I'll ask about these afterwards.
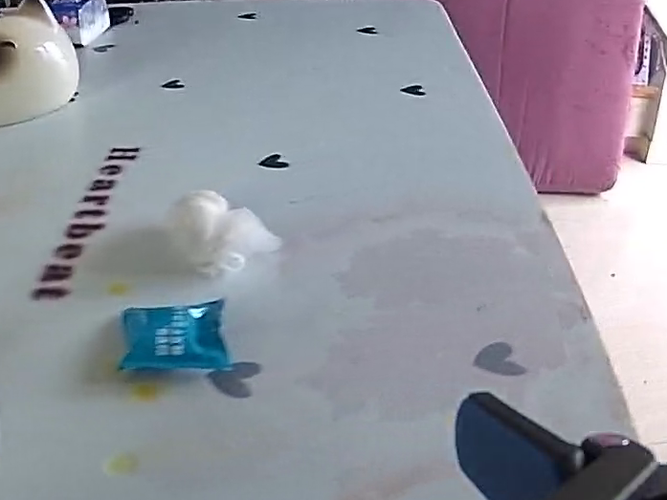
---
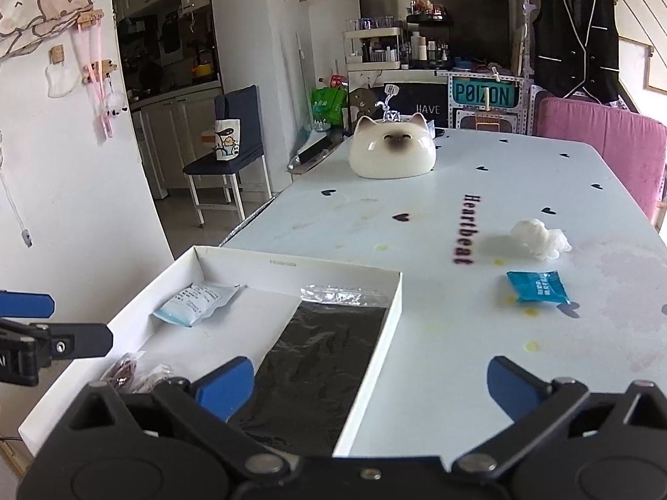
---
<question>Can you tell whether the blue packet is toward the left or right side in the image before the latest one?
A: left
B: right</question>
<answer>A</answer>
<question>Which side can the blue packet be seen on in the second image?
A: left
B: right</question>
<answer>B</answer>
